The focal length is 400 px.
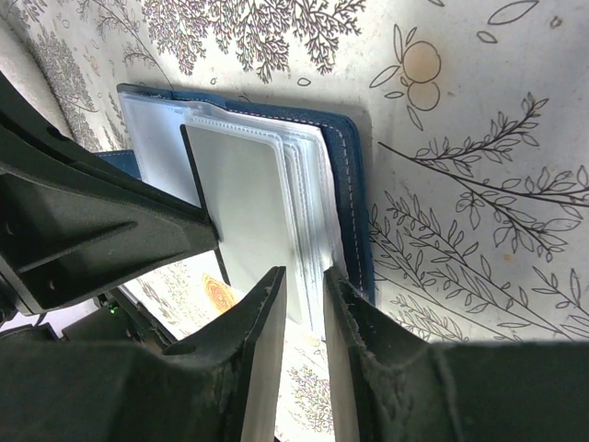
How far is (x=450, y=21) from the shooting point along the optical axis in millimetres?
86

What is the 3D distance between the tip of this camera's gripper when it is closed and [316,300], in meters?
0.018

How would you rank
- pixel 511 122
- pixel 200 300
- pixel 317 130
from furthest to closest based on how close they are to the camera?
pixel 200 300, pixel 317 130, pixel 511 122

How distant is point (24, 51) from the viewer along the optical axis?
1.005 ft

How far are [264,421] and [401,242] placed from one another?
0.215ft

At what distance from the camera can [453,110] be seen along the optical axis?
94mm

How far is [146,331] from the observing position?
415 millimetres

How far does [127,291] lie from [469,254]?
40.8cm

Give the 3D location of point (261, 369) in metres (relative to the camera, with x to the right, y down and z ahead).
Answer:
(-0.007, 0.031, 0.082)

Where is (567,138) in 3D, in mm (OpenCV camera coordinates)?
(56, -17, 79)

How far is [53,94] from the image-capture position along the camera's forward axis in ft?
1.047

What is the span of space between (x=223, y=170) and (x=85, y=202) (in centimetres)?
5.8

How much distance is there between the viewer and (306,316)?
17.2 cm

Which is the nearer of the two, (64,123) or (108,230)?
(108,230)

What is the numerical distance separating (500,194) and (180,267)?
0.747ft

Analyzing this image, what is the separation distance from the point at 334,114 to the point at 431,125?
3.2 centimetres

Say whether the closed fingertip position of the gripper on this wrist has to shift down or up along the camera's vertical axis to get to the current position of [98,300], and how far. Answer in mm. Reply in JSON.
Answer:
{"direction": "down", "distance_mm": 71}

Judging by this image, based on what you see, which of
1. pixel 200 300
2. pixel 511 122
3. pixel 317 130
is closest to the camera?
pixel 511 122

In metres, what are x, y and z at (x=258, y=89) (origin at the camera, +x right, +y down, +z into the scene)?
(-0.013, -0.047, 0.142)

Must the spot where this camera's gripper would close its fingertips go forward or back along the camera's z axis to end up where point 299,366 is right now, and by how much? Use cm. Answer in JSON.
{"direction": "forward", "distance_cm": 6.3}

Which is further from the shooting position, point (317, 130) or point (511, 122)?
point (317, 130)

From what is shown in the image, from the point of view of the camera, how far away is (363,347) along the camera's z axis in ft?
0.241

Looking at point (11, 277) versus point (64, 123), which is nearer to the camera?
point (11, 277)

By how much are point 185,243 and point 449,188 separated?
12.0 cm

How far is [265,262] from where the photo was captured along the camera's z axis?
17.3 cm

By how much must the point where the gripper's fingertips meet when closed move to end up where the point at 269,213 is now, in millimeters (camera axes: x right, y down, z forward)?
(-13, -23, 5)

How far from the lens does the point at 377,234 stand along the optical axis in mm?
130
